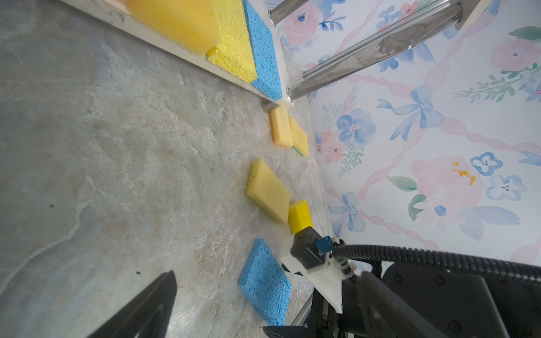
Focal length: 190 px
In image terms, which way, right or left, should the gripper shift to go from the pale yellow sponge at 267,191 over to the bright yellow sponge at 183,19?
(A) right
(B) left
B
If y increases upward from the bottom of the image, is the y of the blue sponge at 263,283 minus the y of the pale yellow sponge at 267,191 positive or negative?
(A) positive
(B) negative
B
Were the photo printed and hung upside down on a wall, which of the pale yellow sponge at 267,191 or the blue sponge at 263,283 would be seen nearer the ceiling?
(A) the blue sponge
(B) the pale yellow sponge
A
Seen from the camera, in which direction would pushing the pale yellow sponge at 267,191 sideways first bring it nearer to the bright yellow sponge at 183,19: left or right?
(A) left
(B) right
A
